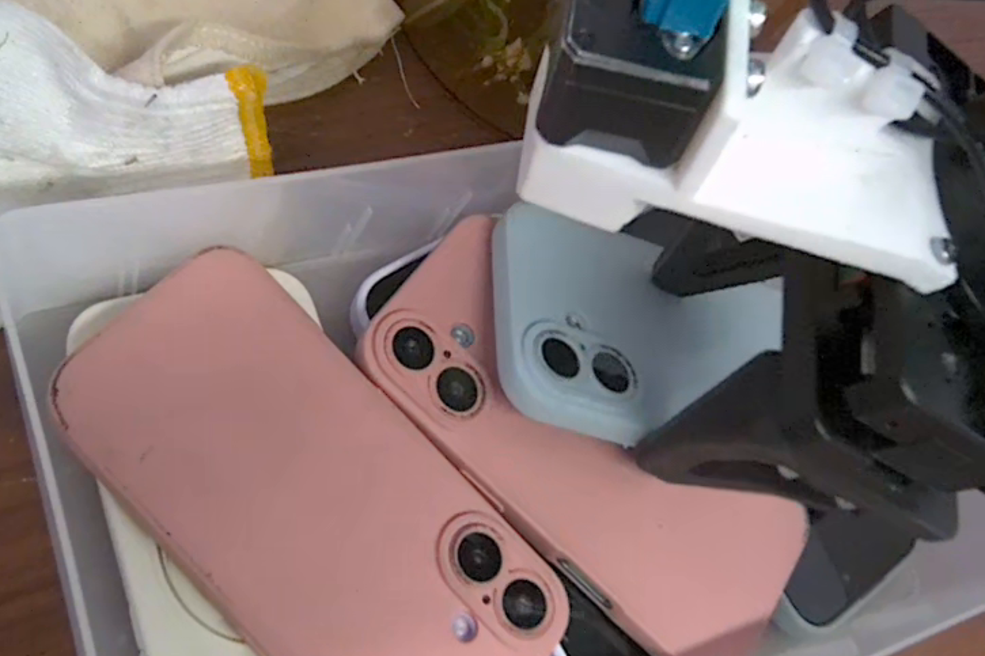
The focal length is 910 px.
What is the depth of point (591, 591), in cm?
26.6
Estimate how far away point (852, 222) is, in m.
0.18
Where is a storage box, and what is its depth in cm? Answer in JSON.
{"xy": [98, 249], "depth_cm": 26.5}
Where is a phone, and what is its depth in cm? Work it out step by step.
Position in the image: (397, 599)
Edge pixels: (220, 613), (414, 427)
Apparent size = √((414 − 220)² + (613 − 427)²) = 269 px
Real size ≈ 7.2 cm
Distance = focal length × real size / apparent size = 910 × 7.2 / 269 = 24.4 cm
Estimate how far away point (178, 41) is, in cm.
29.6
